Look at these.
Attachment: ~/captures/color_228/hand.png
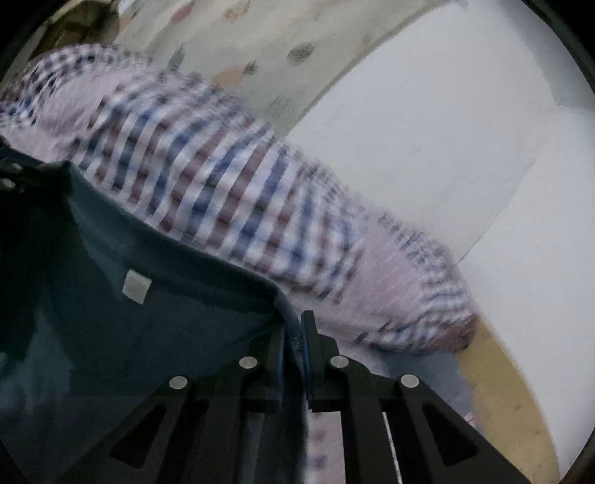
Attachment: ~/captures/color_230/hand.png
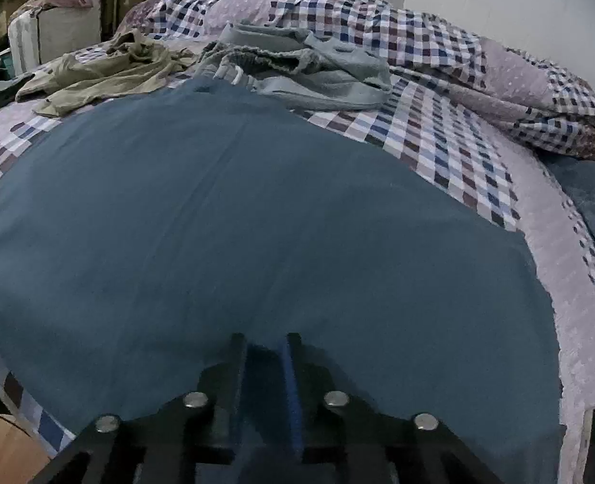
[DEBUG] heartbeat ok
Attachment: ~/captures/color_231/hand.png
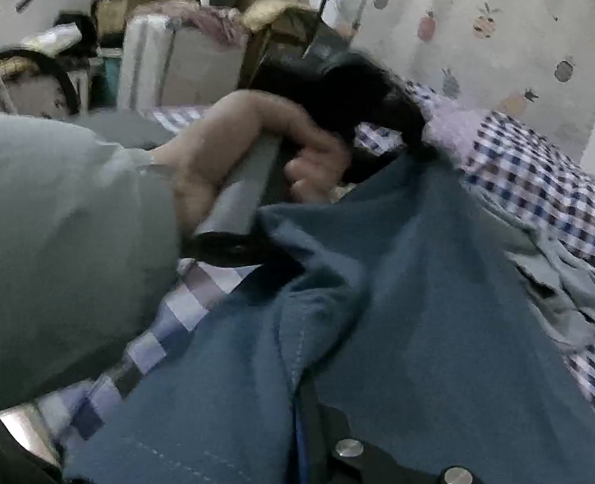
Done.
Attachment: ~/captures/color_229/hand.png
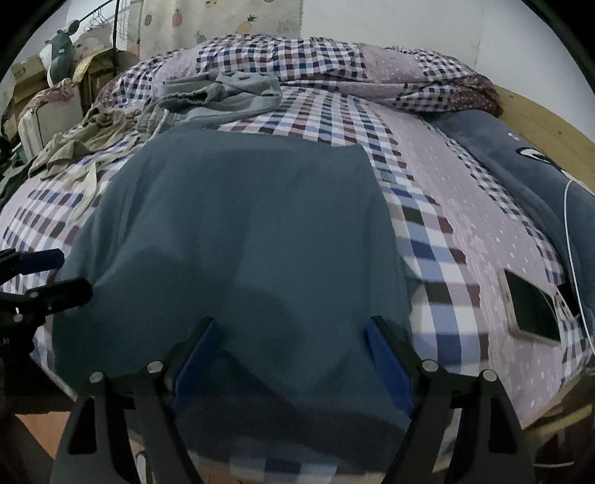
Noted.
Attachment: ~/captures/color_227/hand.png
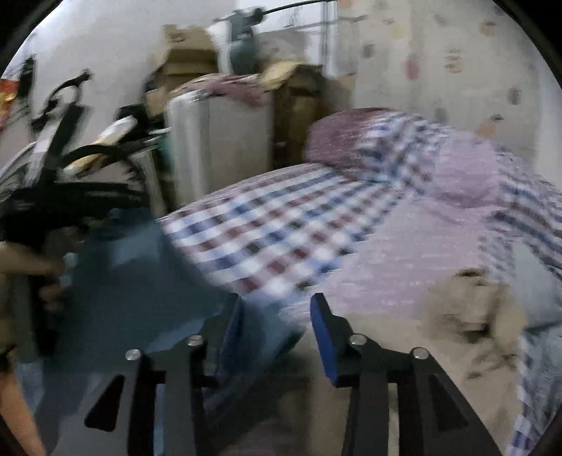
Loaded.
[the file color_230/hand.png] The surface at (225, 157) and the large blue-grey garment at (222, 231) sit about 8 cm from each other.
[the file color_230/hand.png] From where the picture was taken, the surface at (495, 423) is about 13 cm away.
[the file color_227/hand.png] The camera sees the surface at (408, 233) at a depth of 42 cm.
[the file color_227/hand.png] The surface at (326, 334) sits 9 cm from the camera.
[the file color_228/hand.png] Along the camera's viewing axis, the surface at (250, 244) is 38 cm out.
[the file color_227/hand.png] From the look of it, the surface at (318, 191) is 55 cm from the camera.
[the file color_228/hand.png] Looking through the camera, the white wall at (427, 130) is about 72 cm away.
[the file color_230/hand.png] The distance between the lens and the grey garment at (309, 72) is 42 cm.
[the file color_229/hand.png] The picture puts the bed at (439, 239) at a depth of 20 cm.
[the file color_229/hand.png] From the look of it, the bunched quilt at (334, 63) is 57 cm from the camera.
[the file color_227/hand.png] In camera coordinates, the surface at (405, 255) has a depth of 37 cm.
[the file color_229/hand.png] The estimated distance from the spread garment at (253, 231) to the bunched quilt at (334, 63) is 80 cm.
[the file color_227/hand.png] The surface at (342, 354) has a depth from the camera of 7 cm.
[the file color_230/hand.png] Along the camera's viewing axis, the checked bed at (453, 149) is 42 cm out.
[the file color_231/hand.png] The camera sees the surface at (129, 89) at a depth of 117 cm.
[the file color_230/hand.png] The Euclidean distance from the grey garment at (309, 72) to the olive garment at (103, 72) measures 34 cm.
